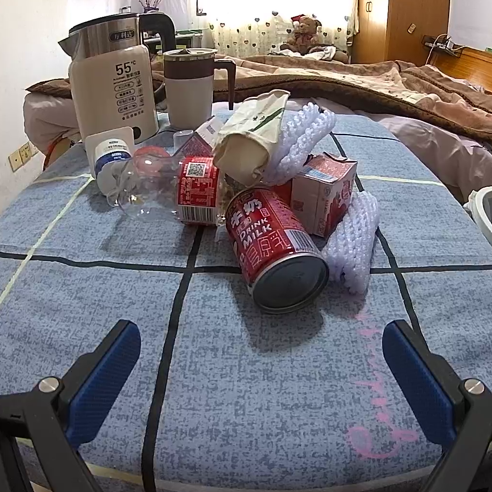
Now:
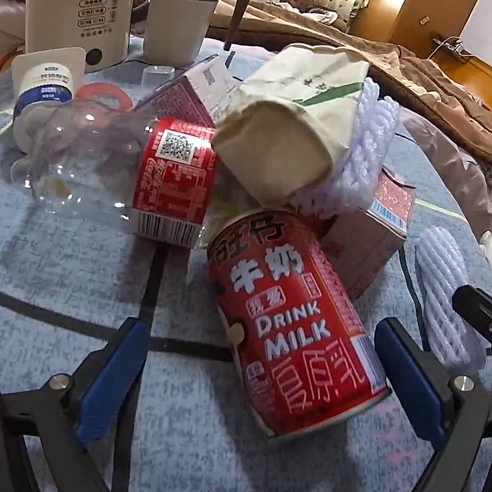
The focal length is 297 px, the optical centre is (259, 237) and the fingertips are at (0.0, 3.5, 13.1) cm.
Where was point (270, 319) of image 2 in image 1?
[245, 231]
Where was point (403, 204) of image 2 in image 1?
[340, 170]
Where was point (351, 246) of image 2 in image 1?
[306, 199]
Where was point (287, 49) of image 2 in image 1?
[243, 103]
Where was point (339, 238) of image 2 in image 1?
[298, 196]
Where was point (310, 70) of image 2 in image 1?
[256, 111]
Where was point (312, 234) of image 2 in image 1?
[273, 193]
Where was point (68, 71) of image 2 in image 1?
[123, 142]
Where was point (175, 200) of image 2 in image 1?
[199, 196]
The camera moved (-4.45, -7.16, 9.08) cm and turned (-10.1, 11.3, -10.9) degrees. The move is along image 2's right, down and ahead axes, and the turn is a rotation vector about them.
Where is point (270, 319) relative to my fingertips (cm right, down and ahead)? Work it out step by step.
Same point in image 1: (245, 231)
Lens distortion: small
With the camera's turn undone = (245, 231) rotated by (10.1, -11.3, 10.9) degrees = (191, 169)
Shift in y = 169 - 319 = -150 px
Pixels from centre = 169 - 237 = -68 px
Depth = (focal length · move down - pixels from centre · move ahead) / shift = (297 · (-7.16) - (-68) · 9.08) / (-150) = (-2126.52 - (-617.44)) / (-150) = -1509.08 / (-150) = 10.1 cm
Right of the camera = (x - centre x) · depth / focal length = (270 - 259) · 10.1 / 297 = 0.4 cm
Down from the camera = (y - centre y) · depth / focal length = (319 - 237) · 10.1 / 297 = 2.8 cm
Offset = (right, down, depth) - fingertips = (0.4, 2.8, 10.1) - (0.0, 3.5, 13.1) = (0.4, -0.7, -3.0) cm
Between the fingers? maybe
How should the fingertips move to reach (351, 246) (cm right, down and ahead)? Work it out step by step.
Same point in image 1: (306, 199)
Lens distortion: small
With the camera's turn undone = (306, 199) rotated by (10.1, -11.3, 10.9) degrees = (259, 149)
Shift in y = 149 - 246 = -97 px
Pixels from centre = 149 - 237 = -88 px
Depth = (focal length · move down - pixels from centre · move ahead) / shift = (297 · (-7.16) - (-88) · 9.08) / (-97) = (-2126.52 - (-799.04)) / (-97) = -1327.48 / (-97) = 13.7 cm
Right of the camera ≈ 4.4 cm
Down from the camera ≈ 0.4 cm
Offset = (right, down, depth) - fingertips = (4.4, 0.4, 13.7) - (0.0, 3.5, 13.1) = (4.4, -3.1, 0.6) cm
Between the fingers? no
